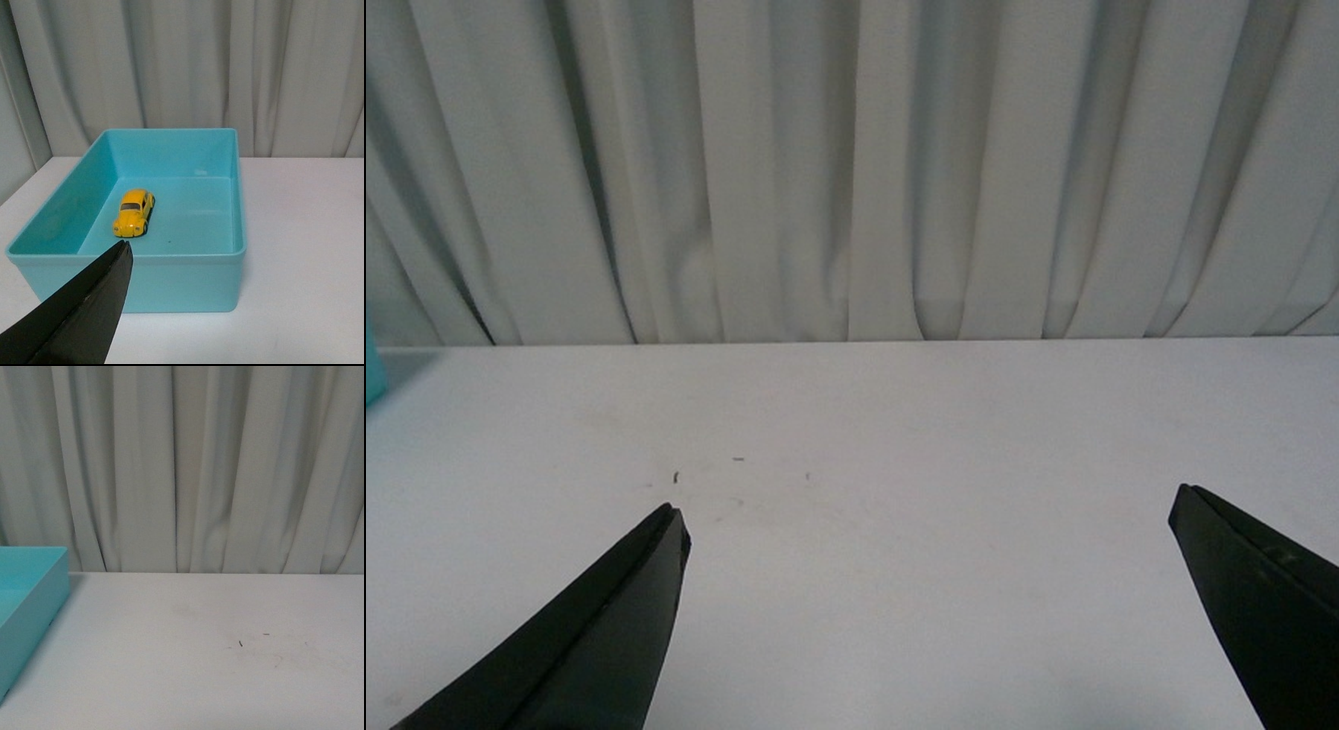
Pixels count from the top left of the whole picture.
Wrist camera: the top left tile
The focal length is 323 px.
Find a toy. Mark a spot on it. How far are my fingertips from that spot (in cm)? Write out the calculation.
Where the fingertips would meet: at (255, 243), depth ≈ 10.2 cm
Toy: at (135, 211), depth ≈ 46.3 cm
Ahead = object depth - fingertip depth = 46.3 - 10.2 = 36.1 cm
Right of the fingertips ≈ -14.1 cm
Down from the fingertips ≈ 3.0 cm
Total distance = sqrt(ahead^2 + right^2 + down^2) = sqrt(36.1^2 + (-14.1)^2 + 3.0^2) = 38.9 cm
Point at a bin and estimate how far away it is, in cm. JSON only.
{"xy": [212, 276], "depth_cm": 32.9}
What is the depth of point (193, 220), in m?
0.501
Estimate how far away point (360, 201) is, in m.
0.573
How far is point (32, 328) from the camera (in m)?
0.064
